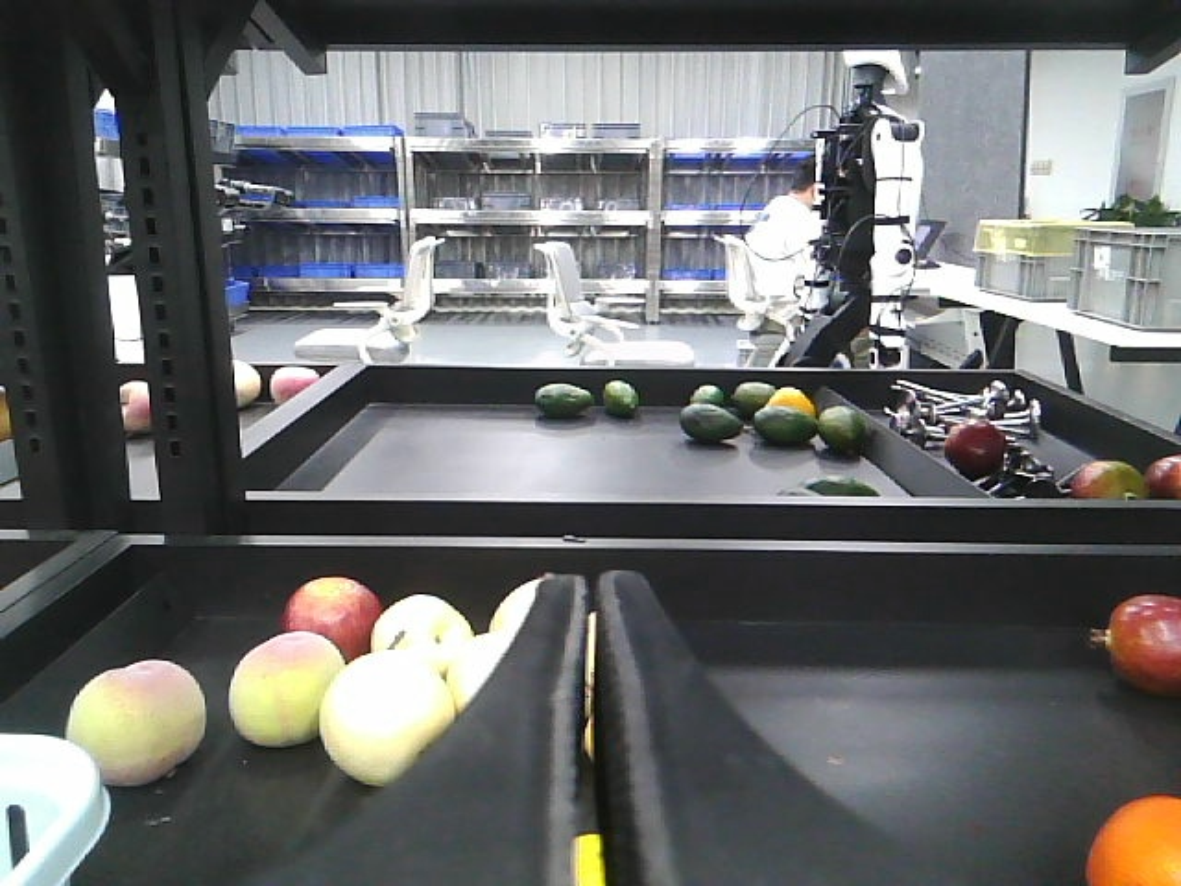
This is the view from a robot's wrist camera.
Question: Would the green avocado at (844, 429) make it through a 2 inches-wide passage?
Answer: no

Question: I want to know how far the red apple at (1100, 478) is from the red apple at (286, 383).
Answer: around 46.5 inches

